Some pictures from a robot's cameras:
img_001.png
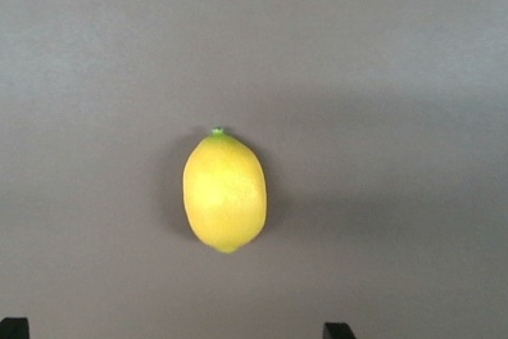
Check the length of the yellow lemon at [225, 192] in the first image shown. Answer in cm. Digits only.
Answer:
9.0
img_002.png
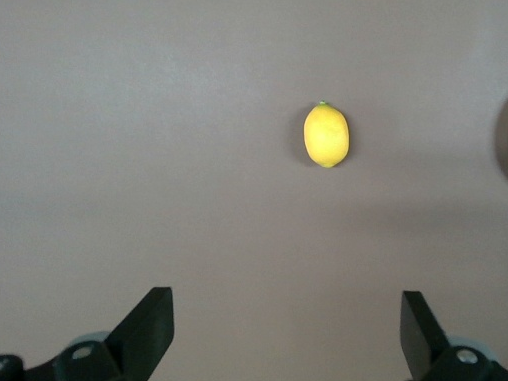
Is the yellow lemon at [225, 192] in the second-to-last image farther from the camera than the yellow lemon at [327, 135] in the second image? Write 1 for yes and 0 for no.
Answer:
0
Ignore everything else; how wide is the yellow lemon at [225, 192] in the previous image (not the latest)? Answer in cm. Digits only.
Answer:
6.2
